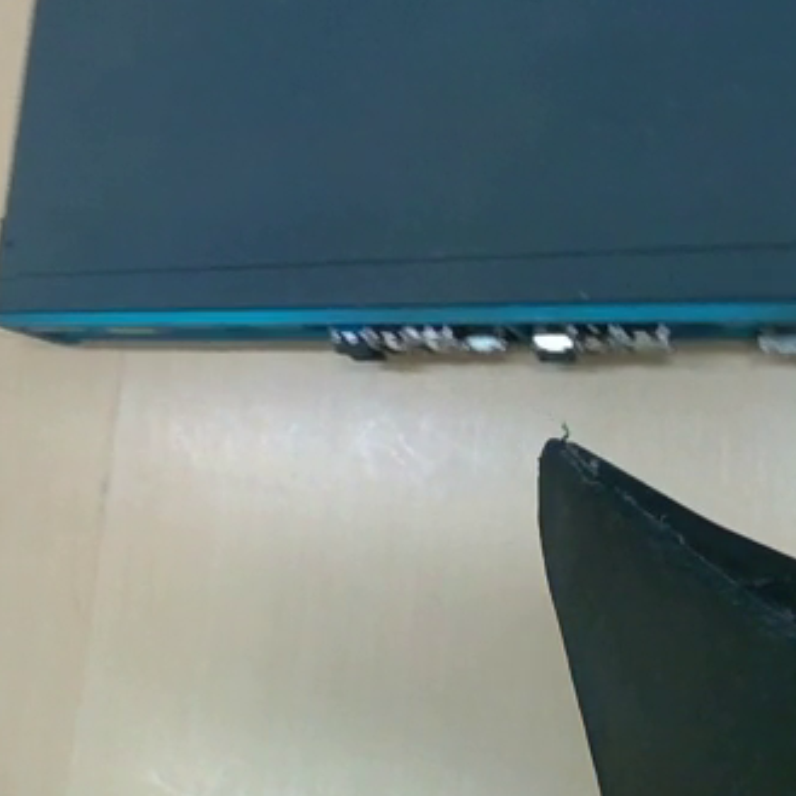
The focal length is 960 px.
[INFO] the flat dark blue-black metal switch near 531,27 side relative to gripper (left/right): right
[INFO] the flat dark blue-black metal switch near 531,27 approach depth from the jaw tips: 7.8 in
